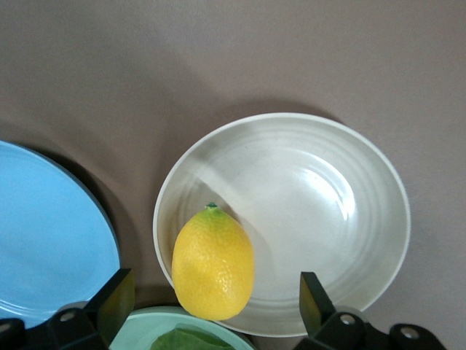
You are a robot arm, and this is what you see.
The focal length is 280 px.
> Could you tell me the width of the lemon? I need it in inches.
around 2.4 in
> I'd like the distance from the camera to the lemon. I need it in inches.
around 7.5 in
